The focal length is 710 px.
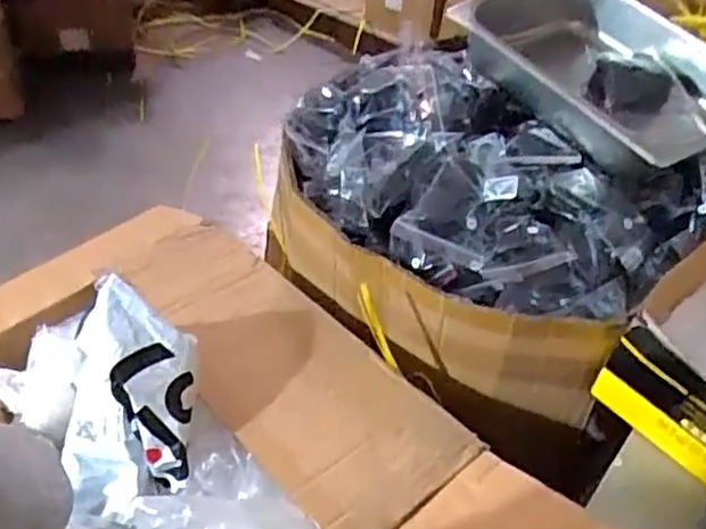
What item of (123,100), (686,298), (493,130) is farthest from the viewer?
(123,100)

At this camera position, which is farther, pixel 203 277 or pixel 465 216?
pixel 203 277

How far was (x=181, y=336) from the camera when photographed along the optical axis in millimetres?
667

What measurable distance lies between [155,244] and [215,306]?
0.479 ft

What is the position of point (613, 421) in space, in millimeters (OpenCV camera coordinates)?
(271, 164, 735)

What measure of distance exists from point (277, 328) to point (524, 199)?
0.29 meters

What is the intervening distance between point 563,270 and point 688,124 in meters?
0.29

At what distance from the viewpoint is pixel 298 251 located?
0.85 metres

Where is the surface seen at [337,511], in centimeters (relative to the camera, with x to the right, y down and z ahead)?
(-1.3, 21.0, 59.0)

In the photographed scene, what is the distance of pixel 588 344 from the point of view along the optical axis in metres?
0.66

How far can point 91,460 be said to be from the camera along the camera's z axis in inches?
26.62

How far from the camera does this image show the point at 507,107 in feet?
2.79

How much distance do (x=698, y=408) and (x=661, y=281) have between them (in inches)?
4.82

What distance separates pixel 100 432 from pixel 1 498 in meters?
0.38

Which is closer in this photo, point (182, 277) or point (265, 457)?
point (265, 457)

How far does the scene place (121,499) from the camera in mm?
691

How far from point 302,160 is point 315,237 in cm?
11.4

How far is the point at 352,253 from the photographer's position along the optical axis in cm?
75.4

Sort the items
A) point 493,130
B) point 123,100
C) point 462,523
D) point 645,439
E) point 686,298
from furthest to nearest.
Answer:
point 123,100 → point 493,130 → point 686,298 → point 645,439 → point 462,523

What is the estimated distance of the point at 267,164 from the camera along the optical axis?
2.30m

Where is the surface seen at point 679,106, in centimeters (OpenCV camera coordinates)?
(39.1, -18.8, 87.4)

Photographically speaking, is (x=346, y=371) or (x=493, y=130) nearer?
(x=346, y=371)

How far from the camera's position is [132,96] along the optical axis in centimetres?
263.6
